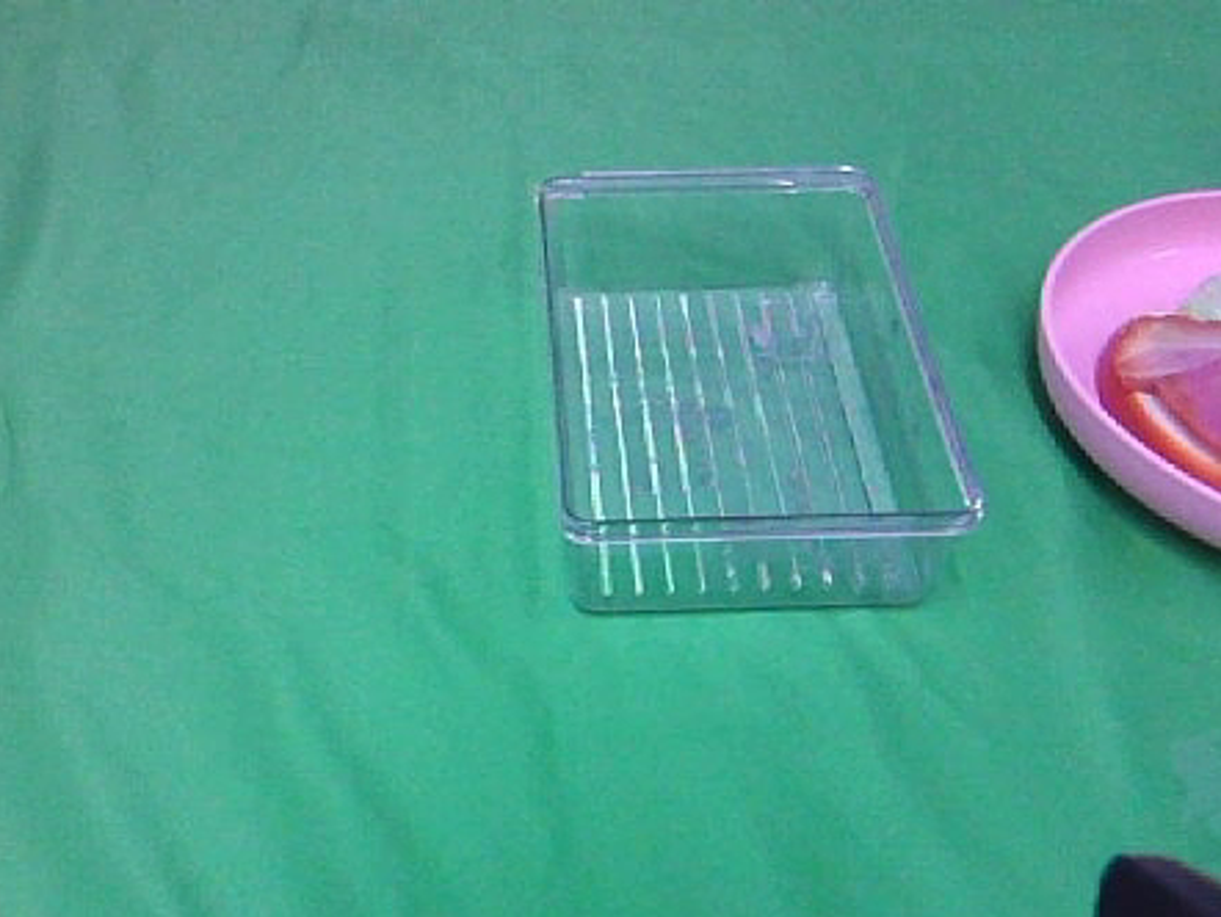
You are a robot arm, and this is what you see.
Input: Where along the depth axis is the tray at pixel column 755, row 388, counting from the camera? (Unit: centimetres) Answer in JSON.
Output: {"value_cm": 53.5}
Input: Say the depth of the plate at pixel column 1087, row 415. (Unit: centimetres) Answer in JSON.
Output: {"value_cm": 48.9}
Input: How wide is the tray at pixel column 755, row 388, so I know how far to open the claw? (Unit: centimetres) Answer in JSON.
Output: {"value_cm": 14.1}
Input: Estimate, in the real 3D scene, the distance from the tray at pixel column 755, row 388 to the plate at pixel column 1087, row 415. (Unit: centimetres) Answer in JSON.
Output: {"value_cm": 12.1}
